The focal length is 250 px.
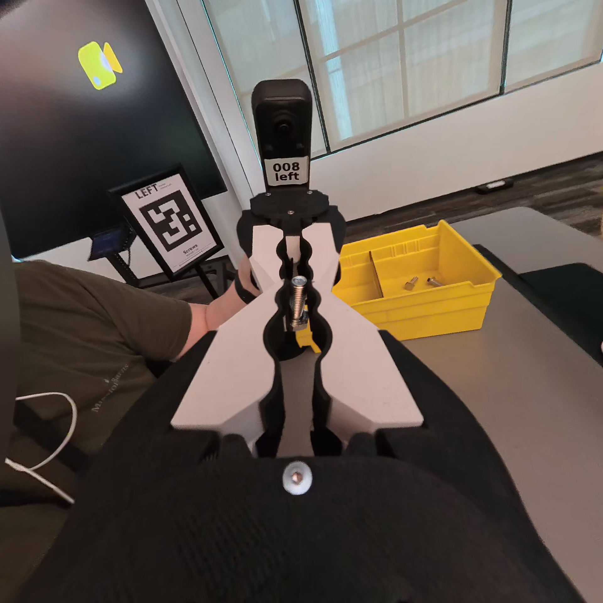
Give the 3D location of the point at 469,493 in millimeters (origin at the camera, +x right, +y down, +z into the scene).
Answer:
(34, 39, 51)

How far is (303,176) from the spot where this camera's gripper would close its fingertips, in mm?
139

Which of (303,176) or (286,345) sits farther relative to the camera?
(286,345)

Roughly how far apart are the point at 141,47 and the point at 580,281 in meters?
1.64

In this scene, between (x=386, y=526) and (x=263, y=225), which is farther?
(x=263, y=225)

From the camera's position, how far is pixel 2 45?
107.7 centimetres

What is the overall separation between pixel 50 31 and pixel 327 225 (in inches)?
67.02

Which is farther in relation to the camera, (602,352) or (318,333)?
(602,352)

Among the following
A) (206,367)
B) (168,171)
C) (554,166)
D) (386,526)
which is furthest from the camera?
(554,166)

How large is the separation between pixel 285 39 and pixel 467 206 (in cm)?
216.7

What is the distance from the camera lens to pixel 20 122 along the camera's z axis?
1238mm

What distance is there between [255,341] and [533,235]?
68.9 cm

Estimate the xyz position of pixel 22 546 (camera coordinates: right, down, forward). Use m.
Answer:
(-0.247, 0.217, 0.224)

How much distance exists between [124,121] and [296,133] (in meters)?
1.49

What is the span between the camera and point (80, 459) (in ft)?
0.89

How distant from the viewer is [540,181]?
93.23 inches

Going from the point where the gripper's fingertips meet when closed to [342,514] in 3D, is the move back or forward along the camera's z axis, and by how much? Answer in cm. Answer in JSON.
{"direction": "back", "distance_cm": 10.8}

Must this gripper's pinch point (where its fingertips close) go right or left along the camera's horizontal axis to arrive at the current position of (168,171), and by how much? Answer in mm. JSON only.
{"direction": "left", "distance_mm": 421}

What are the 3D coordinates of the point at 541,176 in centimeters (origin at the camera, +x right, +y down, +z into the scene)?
(232.7, -121.3, 245.2)

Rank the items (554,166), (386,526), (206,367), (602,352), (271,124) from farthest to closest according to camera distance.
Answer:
(554,166) > (602,352) > (271,124) > (206,367) > (386,526)

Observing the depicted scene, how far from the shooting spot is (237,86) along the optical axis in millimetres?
2317

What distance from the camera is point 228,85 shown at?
2267 mm

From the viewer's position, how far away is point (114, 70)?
1.10m

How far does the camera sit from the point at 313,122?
7.974ft

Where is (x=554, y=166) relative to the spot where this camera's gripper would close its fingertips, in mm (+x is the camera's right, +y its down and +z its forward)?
(2534, -1339, 2382)

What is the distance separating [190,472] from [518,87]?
343.8cm

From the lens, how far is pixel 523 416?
28.3 cm
